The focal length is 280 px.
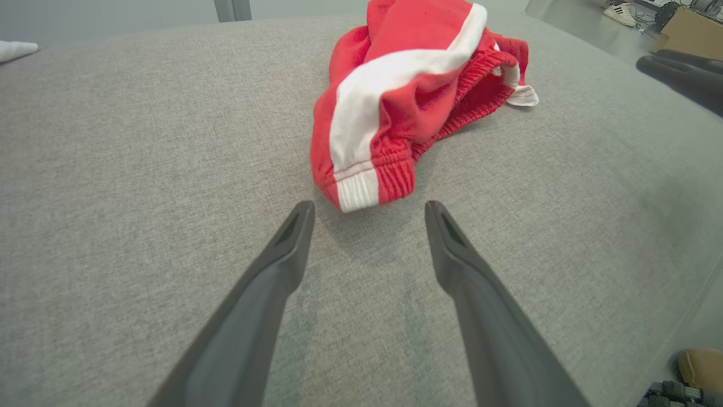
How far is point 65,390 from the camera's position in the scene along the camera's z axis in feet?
0.31

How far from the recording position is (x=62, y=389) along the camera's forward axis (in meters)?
0.09

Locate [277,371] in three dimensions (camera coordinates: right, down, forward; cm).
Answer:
(-3.4, 7.2, 11.0)

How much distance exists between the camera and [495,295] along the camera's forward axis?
66 mm

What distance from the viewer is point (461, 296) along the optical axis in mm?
73

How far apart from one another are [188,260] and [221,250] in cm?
1.5

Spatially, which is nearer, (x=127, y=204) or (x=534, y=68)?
(x=127, y=204)

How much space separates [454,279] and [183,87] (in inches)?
9.05

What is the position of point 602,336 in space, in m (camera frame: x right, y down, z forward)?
(0.133, 0.078, 0.145)

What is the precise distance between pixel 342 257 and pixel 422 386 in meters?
0.07

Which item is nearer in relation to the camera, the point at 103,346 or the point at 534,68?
the point at 103,346

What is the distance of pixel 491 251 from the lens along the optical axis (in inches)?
6.19

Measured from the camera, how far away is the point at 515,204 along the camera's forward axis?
180mm

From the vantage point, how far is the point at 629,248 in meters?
0.18

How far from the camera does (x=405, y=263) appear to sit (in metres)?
0.14

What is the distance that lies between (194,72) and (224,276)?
0.18 metres

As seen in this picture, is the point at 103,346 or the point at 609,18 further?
the point at 609,18

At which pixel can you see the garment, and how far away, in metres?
[396, 102], 0.105 metres
